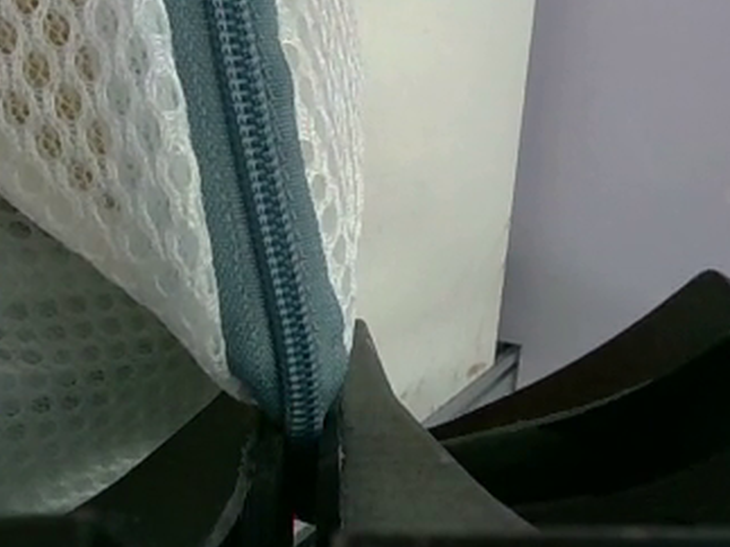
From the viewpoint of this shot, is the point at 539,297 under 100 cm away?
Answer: yes
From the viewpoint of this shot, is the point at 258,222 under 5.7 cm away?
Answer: no
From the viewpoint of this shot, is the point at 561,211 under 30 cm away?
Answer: no
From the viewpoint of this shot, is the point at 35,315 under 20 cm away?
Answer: yes
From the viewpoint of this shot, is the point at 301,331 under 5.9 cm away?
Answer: no
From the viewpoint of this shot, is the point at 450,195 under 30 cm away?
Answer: no
